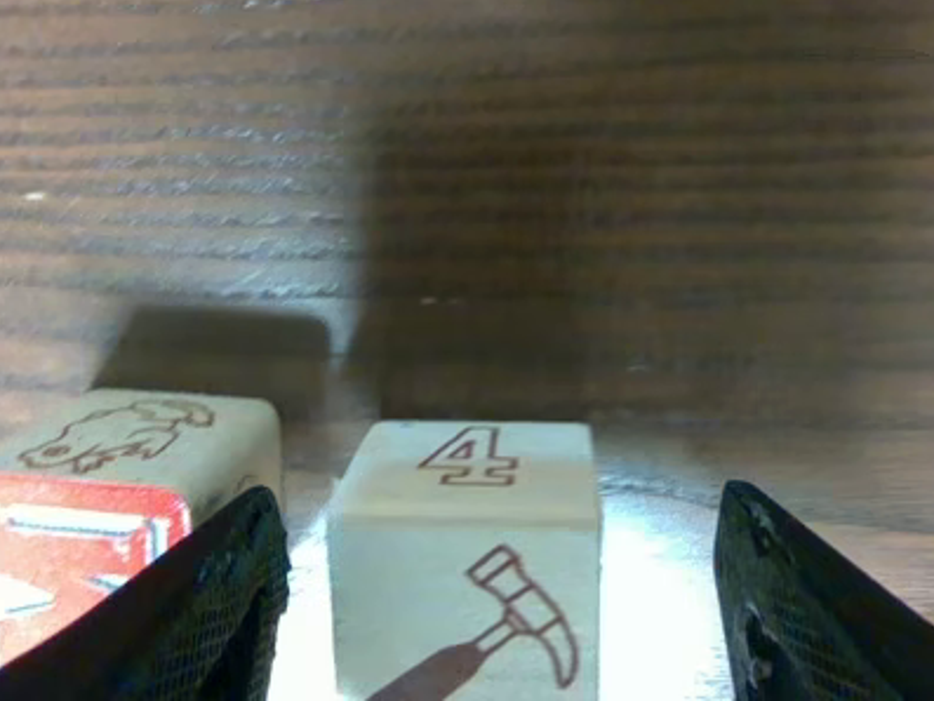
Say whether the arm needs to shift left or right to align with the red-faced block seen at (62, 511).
left

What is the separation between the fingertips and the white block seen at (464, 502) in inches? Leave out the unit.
0.6

